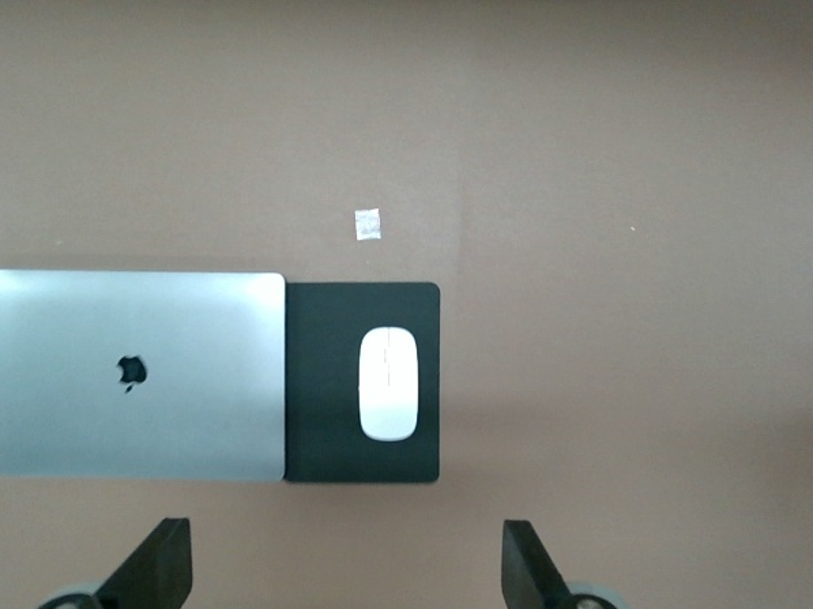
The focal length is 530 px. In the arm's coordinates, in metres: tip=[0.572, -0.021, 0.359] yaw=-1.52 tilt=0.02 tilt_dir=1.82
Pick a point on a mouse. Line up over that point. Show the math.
Mouse: at (387, 350)
Spot straight below the gripper: (380, 360)
Offset right in the image ≈ 0.007 m
Offset up in the image ≈ 0.010 m
Image right, in the arm's axes = (cos(yaw), sin(yaw)) = (cos(-1.52), sin(-1.52)) = (0.051, -0.999)
Image up, in the arm's axes = (-sin(yaw), cos(yaw)) = (0.999, 0.051)
Move = offset right × image right + offset up × image up = 0.007 × (0.051, -0.999) + 0.010 × (0.999, 0.051) = (0.010, -0.006) m
Target = tip + move = (0.572, -0.021) + (0.010, -0.006) = (0.582, -0.027) m
Length of the move = √(0.010² + (-0.006)²) = 0.012 m
Lined up to begin with (within 0.02 m)? 0.012 < 0.02, so yes
